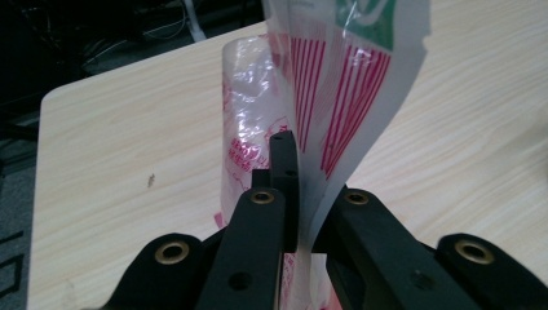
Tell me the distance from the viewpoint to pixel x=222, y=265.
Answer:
I'd estimate 0.053 m.
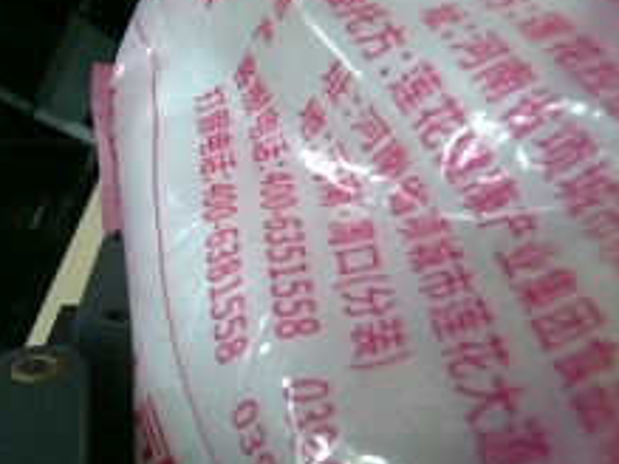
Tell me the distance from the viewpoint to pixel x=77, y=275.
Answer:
I'd estimate 0.435 m.
